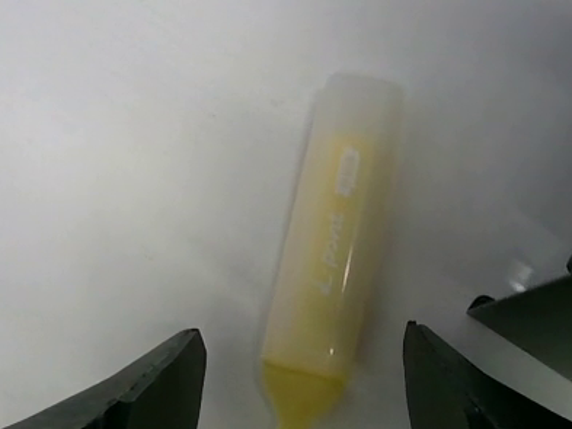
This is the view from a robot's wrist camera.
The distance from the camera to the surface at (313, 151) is 16 cm.
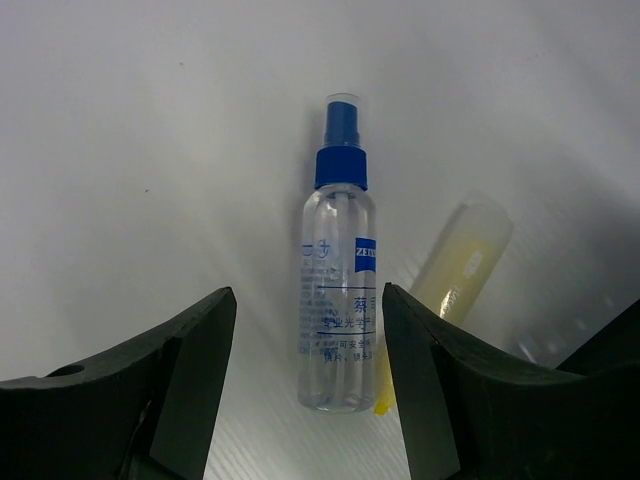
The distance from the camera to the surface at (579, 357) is 17 cm.
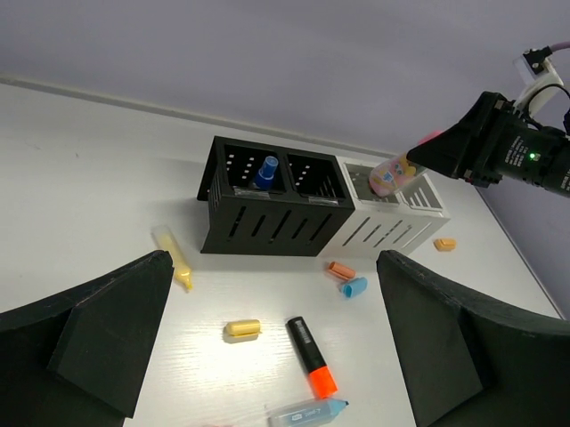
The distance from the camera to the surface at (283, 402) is 41 cm.
